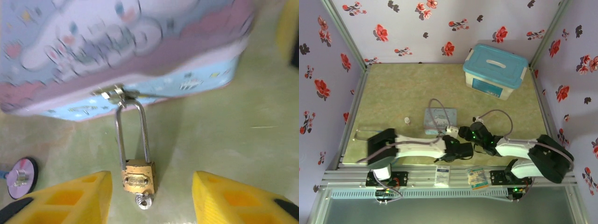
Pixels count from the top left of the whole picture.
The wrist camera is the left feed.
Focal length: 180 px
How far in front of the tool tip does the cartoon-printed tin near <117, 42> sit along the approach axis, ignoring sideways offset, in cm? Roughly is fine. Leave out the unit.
5

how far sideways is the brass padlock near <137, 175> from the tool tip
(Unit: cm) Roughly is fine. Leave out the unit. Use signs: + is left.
1

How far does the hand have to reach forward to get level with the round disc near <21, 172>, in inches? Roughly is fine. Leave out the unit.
3

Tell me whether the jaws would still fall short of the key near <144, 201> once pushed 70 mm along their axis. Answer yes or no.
No.

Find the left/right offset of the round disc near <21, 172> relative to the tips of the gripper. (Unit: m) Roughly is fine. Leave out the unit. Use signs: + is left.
0.15

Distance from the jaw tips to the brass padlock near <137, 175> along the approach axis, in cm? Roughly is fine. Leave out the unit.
4

